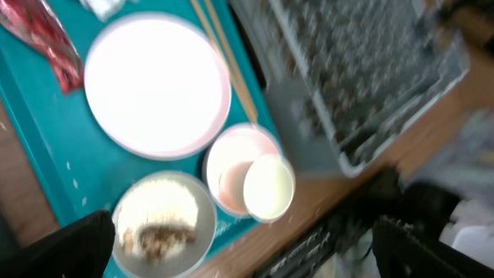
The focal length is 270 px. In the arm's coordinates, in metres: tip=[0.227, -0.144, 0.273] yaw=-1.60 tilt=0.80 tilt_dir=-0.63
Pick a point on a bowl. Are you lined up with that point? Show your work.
Bowl: pixel (246, 142)
Where the gripper would land, going straight down: (132, 189)
Gap right in the image ~ 0.149 m
Gap up in the image ~ 0.065 m
Image right, in the arm's axes = (cos(yaw), sin(yaw)) = (cos(-1.60), sin(-1.60)) = (-0.029, -1.000)
Image up, in the arm's axes = (-sin(yaw), cos(yaw)) = (1.000, -0.029)
Move = gap right * image right + gap up * image up = 0.149 * (-0.029, -1.000) + 0.065 * (1.000, -0.029) = (0.061, -0.151) m
Goal = tip + move = (0.227, -0.144) + (0.061, -0.151) = (0.288, -0.295) m
Distance to move = sqrt(0.061**2 + (-0.151)**2) = 0.163 m
Lined up (within 0.02 m)? 0.163 >= 0.02, so no
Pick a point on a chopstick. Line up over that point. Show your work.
Chopstick: pixel (237, 79)
Where the gripper would land, going straight down: (132, 189)
Gap right in the image ~ 0.143 m
Gap up in the image ~ 0.165 m
Image right, in the arm's axes = (cos(yaw), sin(yaw)) = (cos(-1.60), sin(-1.60)) = (-0.029, -1.000)
Image up, in the arm's axes = (-sin(yaw), cos(yaw)) = (1.000, -0.029)
Move = gap right * image right + gap up * image up = 0.143 * (-0.029, -1.000) + 0.165 * (1.000, -0.029) = (0.161, -0.148) m
Goal = tip + move = (0.227, -0.144) + (0.161, -0.148) = (0.388, -0.292) m
Distance to move = sqrt(0.161**2 + (-0.148)**2) = 0.219 m
Lined up already (within 0.02 m)? 0.219 >= 0.02, so no
